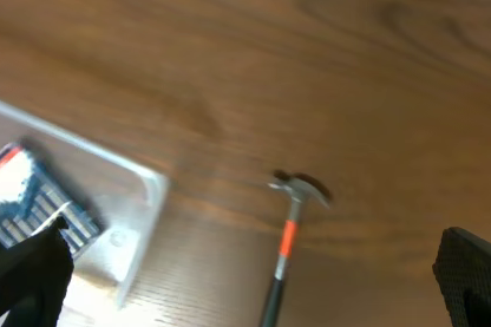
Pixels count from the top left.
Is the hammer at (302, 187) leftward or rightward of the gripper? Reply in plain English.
Right, no doubt.

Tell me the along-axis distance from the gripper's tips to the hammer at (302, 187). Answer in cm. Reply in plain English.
Around 26.3 centimetres to go.

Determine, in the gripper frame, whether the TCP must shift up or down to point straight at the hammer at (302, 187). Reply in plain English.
Move the gripper down.

